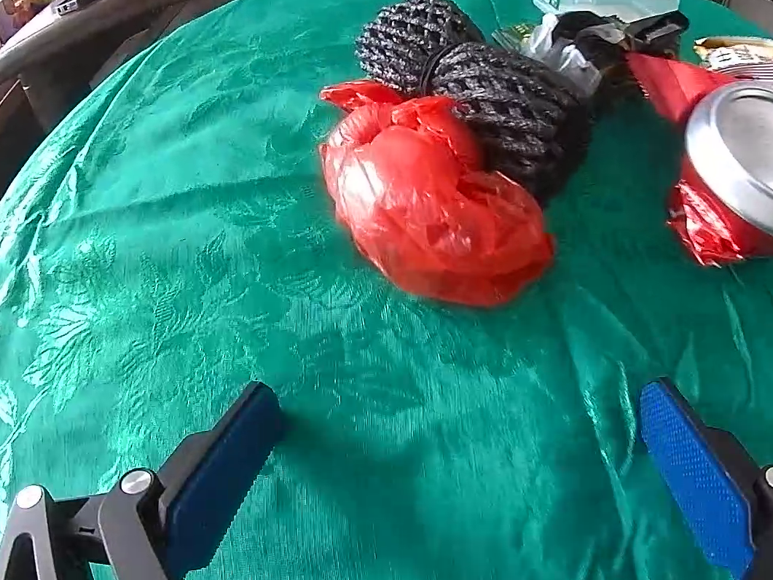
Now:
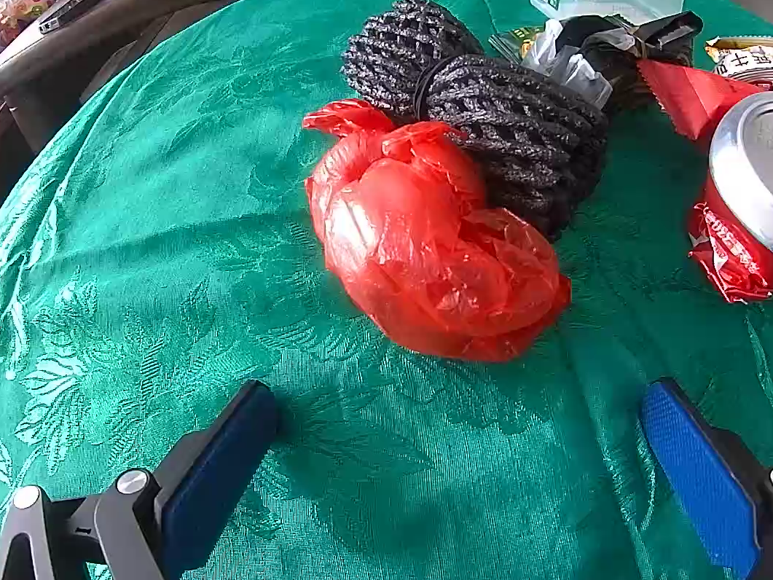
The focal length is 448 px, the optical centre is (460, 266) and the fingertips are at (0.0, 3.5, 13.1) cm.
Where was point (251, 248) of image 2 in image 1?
[266, 207]
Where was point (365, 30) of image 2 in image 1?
[378, 19]
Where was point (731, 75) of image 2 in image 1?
[715, 69]
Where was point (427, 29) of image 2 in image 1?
[435, 19]
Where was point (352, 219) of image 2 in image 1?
[363, 172]
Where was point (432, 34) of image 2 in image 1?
[439, 23]
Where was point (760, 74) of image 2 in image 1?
[743, 70]
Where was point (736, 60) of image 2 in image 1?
[720, 57]
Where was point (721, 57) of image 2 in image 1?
[707, 54]
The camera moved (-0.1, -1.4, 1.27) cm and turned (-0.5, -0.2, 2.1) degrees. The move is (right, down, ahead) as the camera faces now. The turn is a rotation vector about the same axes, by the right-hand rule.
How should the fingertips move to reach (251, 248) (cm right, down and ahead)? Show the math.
Same point in image 1: (266, 207)
Lens distortion: large, but it mostly cancels out here
Corrected for the turn = (266, 207) rotated by (0.5, 0.2, -2.1) degrees = (266, 210)
Parallax in y = 210 - 248 = -38 px
Pixels from centre = 210 - 266 = -56 px
Depth = (focal length × move down - pixels from centre × move ahead) / parallax = (448 × (-1.4) - (-56) × 1.27) / (-38) = (-627.2 - (-71.12)) / (-38) = -556.08 / (-38) = 14.6 cm
Right of the camera ≈ -7.4 cm
Down from the camera ≈ -0.6 cm
From the fingertips = (right, down, depth) - fingertips = (-7.4, -0.6, 14.6) - (0.0, 3.5, 13.1) = (-7.4, -4.1, 1.5) cm
Would closing now pinch that exact spot? no
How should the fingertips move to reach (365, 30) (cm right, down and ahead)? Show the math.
Same point in image 1: (378, 19)
Lens distortion: too large to triangulate
Depth ≈ 15.9 cm
Right of the camera ≈ -3.8 cm
Down from the camera ≈ -9.4 cm
From the fingertips = (right, down, depth) - fingertips = (-3.8, -9.4, 15.9) - (0.0, 3.5, 13.1) = (-3.8, -12.9, 2.8) cm
Would closing now pinch that exact spot? no
